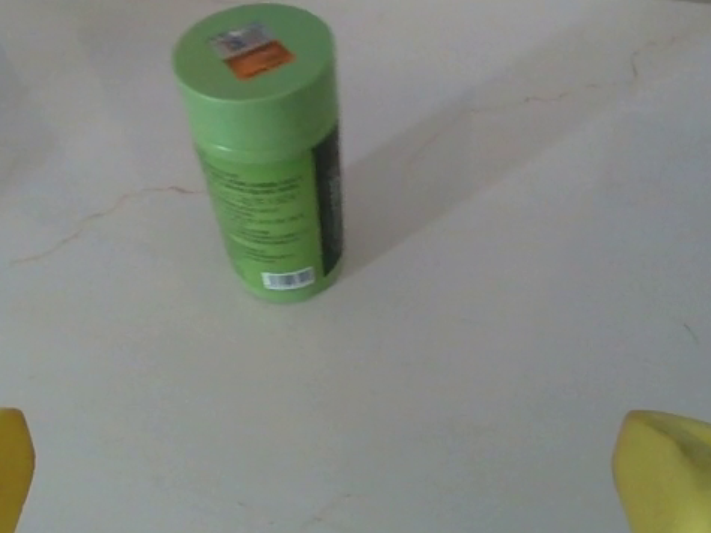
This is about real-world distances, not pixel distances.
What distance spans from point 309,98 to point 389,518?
136 millimetres

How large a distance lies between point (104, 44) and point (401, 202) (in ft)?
0.739

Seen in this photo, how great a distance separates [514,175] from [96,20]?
11.32 inches

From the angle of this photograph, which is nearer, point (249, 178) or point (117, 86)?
point (249, 178)

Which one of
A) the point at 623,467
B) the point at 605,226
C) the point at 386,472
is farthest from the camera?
the point at 605,226

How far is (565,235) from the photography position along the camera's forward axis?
26.3 cm

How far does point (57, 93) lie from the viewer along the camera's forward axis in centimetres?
32.6

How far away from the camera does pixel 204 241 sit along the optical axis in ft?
0.861

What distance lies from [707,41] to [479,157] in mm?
169

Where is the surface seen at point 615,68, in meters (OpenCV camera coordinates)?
(0.145, -0.111, 0.331)

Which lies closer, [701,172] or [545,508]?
[545,508]

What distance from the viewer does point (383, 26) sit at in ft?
1.171

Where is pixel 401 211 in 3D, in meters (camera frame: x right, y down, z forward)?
(0.021, -0.025, 0.271)

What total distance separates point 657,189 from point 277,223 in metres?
0.184

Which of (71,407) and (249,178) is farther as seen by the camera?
(71,407)

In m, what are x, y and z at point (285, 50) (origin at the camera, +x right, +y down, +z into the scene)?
(-0.021, -0.064, 0.169)

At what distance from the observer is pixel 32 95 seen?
0.325 metres

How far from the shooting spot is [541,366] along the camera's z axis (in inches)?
8.97

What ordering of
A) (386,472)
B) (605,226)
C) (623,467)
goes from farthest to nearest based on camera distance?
(605,226) > (386,472) > (623,467)

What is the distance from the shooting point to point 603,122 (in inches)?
11.99

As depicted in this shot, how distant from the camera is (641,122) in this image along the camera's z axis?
1.001ft

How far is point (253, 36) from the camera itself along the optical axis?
0.172 meters

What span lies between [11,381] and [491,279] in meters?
0.197
